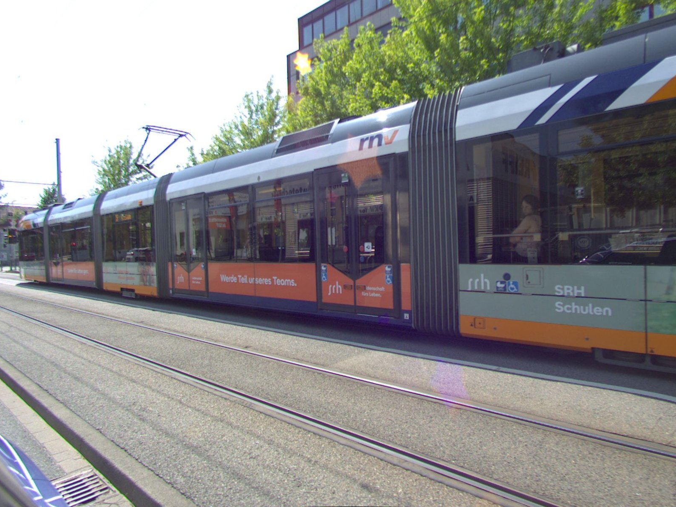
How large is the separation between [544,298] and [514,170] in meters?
1.42

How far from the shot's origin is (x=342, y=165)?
248 inches

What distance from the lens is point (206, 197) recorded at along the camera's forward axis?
9040 mm

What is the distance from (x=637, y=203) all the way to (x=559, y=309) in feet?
8.49

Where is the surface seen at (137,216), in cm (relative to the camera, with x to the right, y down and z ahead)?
(-537, -96, 1155)

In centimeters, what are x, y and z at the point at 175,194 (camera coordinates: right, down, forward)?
(-380, -135, 1001)

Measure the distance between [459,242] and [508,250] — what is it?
2.01ft

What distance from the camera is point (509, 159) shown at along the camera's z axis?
15.6 ft

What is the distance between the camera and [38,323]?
29.2 feet

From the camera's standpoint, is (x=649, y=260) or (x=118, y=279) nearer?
(x=649, y=260)

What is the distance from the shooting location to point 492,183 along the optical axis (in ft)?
15.7

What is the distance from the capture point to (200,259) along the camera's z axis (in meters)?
10.3

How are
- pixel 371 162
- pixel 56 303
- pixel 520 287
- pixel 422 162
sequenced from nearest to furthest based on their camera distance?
1. pixel 520 287
2. pixel 422 162
3. pixel 371 162
4. pixel 56 303

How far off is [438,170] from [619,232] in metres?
2.12

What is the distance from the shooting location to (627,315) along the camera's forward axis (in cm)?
388

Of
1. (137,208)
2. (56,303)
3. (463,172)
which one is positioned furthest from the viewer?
(56,303)

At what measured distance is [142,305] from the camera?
11193 millimetres

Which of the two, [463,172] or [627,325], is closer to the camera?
[627,325]

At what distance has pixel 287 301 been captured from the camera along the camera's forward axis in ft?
24.1

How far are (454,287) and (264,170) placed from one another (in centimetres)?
416

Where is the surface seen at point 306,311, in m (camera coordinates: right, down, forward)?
(-0.51, 0.92, 6.94)

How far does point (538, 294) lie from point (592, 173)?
4.26 ft

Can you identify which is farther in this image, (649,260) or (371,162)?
(371,162)
